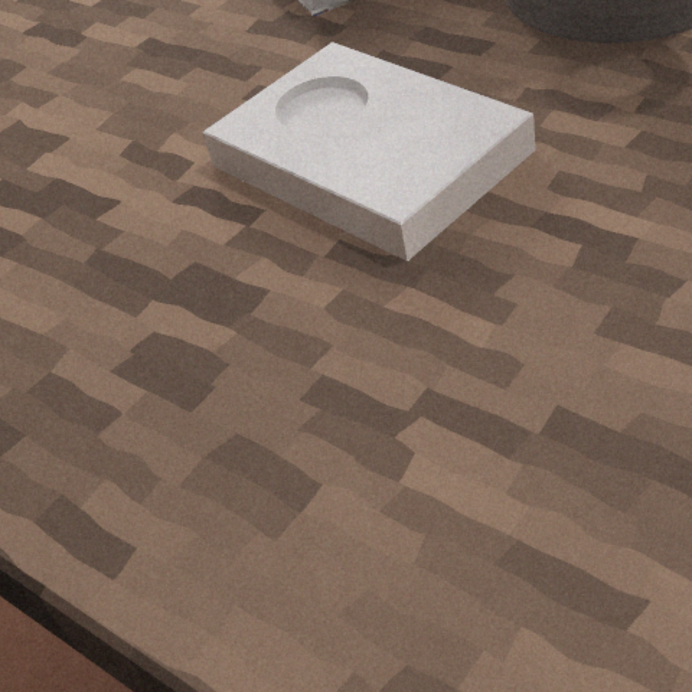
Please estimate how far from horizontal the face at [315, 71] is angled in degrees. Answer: approx. 1 degree
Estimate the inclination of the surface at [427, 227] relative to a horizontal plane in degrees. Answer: approx. 90 degrees
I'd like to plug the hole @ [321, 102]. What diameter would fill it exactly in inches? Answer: approx. 1.1 in
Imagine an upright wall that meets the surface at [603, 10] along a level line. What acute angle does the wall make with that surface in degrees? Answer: approx. 7 degrees
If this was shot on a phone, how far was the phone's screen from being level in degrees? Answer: approx. 45 degrees
